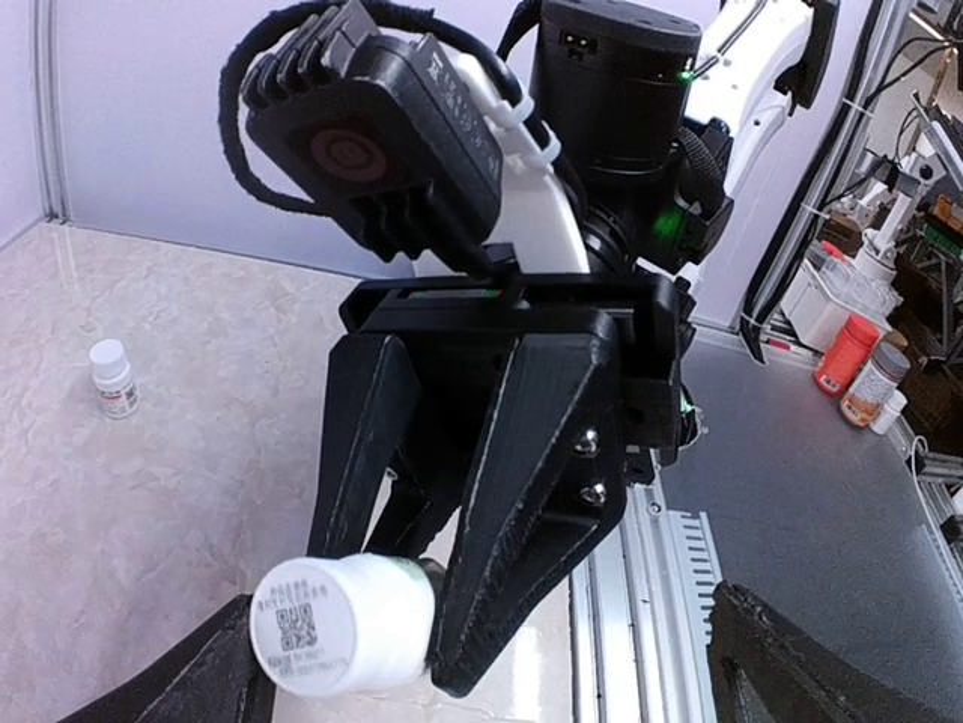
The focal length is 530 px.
Measured from the fingertips, the small white bottle located at (112, 372) is 368 mm away.
